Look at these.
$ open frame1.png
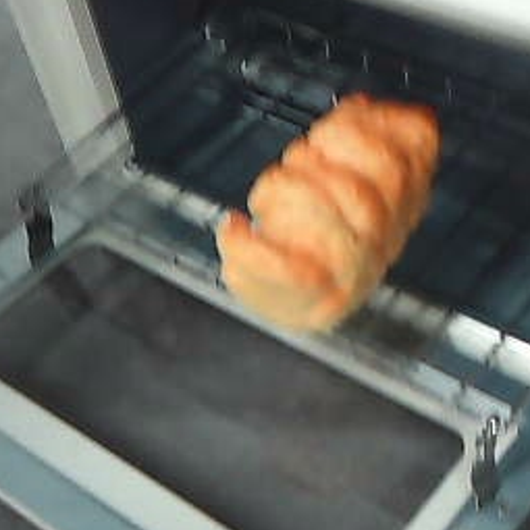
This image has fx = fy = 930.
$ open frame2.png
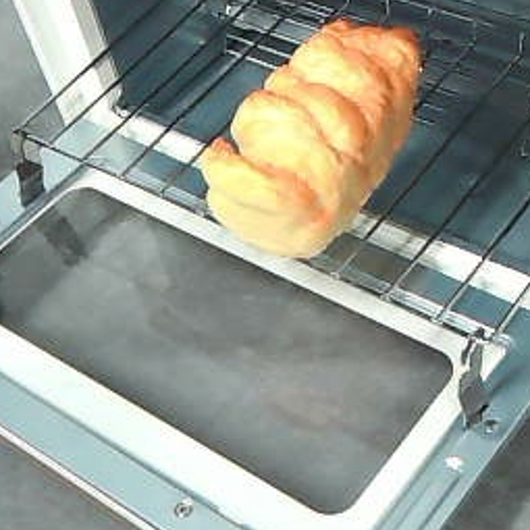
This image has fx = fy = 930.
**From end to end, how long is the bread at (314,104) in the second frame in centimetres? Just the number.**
10.6

